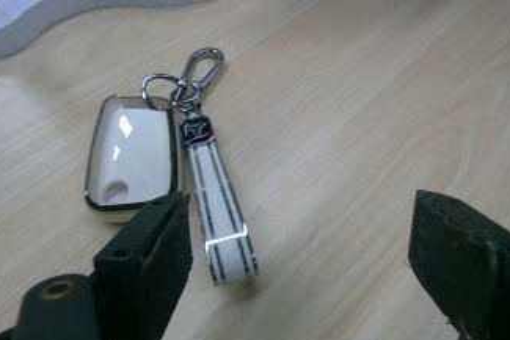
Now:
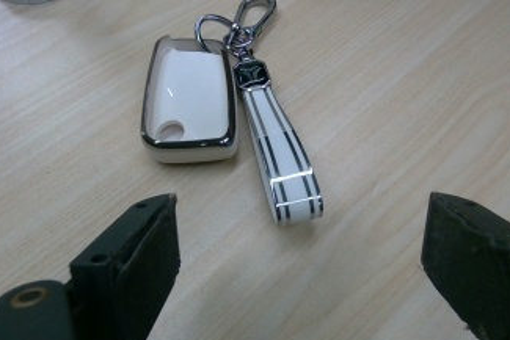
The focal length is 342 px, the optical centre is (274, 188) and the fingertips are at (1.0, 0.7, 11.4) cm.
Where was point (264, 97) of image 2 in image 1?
[207, 153]
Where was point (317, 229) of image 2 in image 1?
[257, 283]
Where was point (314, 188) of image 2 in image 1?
[248, 249]
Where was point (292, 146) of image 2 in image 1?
[229, 207]
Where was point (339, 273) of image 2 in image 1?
[279, 327]
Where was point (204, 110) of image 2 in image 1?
[148, 168]
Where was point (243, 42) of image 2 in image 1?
[191, 96]
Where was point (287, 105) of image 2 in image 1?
[232, 159]
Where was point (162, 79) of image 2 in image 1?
[108, 138]
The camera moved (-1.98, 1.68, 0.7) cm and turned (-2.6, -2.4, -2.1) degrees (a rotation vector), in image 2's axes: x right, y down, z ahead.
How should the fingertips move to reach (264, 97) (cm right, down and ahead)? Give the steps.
Match in image 1: (207, 153)
Lens distortion: small
Corrected for the turn = (207, 153) rotated by (2.6, 2.4, 2.1) degrees = (223, 135)
Shift in x = 223 − 264 = -41 px
Pixels from centre = 223 − 274 = -51 px
Depth = (focal length × move right − pixels from centre × move ahead) ÷ shift = (342 × (-1.98) − (-51) × 0.7) ÷ (-41) = (-677.16 − (-35.7)) ÷ (-41) = -641.46 ÷ (-41) = 15.6 cm
Right of the camera = (x − centre x) × depth ÷ focal length = (264 − 274) × 15.6 ÷ 342 = -0.5 cm
Down from the camera = (y − centre y) × depth ÷ focal length = (97 − 188) × 15.6 ÷ 342 = -4.2 cm
Offset = (right, down, depth) − fingertips = (-0.5, -4.2, 15.6) − (1.0, 0.7, 11.4) = (-1.5, -4.9, 4.2) cm
If I closed now, would that point be between the fingertips? no
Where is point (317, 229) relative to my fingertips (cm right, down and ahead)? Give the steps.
Match in image 1: (257, 283)
Lens distortion: small
Corrected for the turn = (257, 283) rotated by (2.6, 2.4, 2.1) degrees = (268, 266)
Shift in x = 268 − 317 = -49 px
Pixels from centre = 268 − 274 = -6 px
Depth = (focal length × move right − pixels from centre × move ahead) ÷ shift = (342 × (-1.98) − (-6) × 0.7) ÷ (-49) = (-677.16 − (-4.2)) ÷ (-49) = -672.96 ÷ (-49) = 13.7 cm
Right of the camera = (x − centre x) × depth ÷ focal length = (317 − 274) × 13.7 ÷ 342 = 1.7 cm
Down from the camera = (y − centre y) × depth ÷ focal length = (229 − 188) × 13.7 ÷ 342 = 1.6 cm
Offset = (right, down, depth) − fingertips = (1.7, 1.6, 13.7) − (1.0, 0.7, 11.4) = (0.7, 0.9, 2.3) cm
If I closed now, would that point be between the fingertips? no
